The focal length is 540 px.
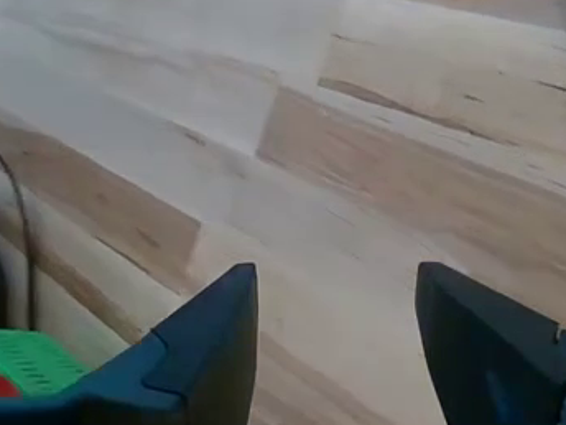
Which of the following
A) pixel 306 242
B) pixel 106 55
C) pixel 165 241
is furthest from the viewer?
pixel 106 55

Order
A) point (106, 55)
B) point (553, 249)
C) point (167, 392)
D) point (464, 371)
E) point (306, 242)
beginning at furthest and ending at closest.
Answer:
point (106, 55)
point (306, 242)
point (553, 249)
point (464, 371)
point (167, 392)

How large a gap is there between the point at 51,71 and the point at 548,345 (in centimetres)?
38.3

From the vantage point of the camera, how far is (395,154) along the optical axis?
22.8 centimetres

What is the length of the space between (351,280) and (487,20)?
0.401ft

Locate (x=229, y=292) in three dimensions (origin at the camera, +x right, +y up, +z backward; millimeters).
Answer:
(-9, -13, -90)

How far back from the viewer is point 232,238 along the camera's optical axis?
278 mm

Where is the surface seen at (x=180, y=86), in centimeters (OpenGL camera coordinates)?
(-5.8, 7.2, -30.3)

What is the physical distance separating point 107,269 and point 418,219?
20.2cm

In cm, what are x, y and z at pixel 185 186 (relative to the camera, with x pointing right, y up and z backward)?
(-5.4, 1.4, -29.8)

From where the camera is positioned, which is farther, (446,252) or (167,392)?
(446,252)

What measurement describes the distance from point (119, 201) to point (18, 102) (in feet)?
0.46

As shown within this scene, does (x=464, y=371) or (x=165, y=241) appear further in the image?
(x=165, y=241)

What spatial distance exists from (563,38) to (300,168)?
0.402 feet

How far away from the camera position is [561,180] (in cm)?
19.1

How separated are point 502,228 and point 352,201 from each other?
0.07 metres

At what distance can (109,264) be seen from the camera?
0.33 meters

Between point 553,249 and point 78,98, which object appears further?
point 78,98

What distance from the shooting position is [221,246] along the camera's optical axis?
0.926 ft

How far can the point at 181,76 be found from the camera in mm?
303

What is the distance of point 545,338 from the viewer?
0.07 m

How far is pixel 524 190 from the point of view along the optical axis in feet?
0.65

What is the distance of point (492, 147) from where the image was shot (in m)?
0.20
